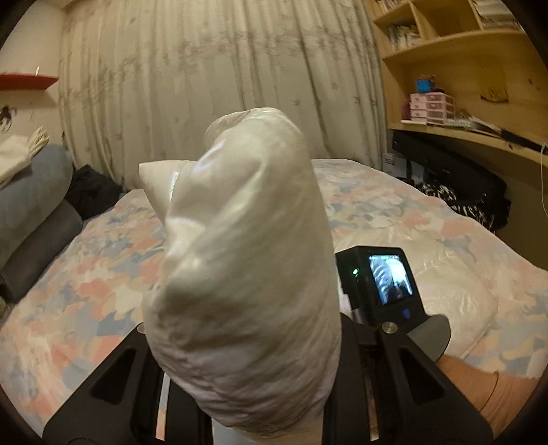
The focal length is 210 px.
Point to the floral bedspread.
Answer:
[86, 274]

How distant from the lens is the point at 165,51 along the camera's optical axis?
3.716ft

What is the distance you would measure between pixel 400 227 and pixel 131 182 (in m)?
1.863

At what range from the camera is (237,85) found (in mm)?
1333

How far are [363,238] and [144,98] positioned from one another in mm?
1760

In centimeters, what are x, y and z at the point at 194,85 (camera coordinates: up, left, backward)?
(99.6, 56.7, -129.2)

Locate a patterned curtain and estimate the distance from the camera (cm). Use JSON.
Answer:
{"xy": [206, 86], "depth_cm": 130.6}

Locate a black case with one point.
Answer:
(445, 171)

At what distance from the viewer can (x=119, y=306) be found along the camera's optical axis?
366 millimetres

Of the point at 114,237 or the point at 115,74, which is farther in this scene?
the point at 115,74

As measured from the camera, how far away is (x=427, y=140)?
117.6 cm

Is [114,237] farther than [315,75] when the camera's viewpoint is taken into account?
No

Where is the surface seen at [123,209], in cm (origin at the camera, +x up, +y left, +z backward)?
(5.3, 88.5, -105.8)

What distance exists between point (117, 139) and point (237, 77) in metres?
1.118

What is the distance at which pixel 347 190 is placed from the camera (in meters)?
0.915

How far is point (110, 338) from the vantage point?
0.279 metres

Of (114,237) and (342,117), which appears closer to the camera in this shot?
(114,237)

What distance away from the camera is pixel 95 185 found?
1220mm

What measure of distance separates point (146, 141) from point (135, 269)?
4.337 ft

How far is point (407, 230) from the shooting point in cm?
54.6
